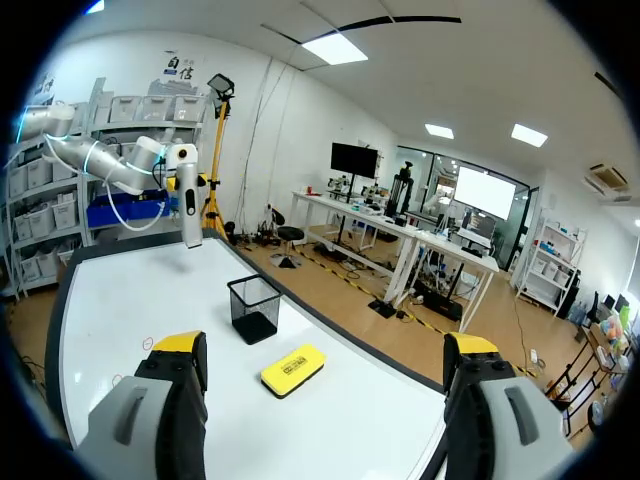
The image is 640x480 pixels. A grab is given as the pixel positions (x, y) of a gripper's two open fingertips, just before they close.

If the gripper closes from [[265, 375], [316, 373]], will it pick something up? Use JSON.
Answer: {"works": false, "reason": "too_narrow"}

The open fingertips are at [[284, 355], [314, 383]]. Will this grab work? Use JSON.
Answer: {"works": true}

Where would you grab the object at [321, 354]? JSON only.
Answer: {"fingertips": [[275, 358], [314, 388]]}

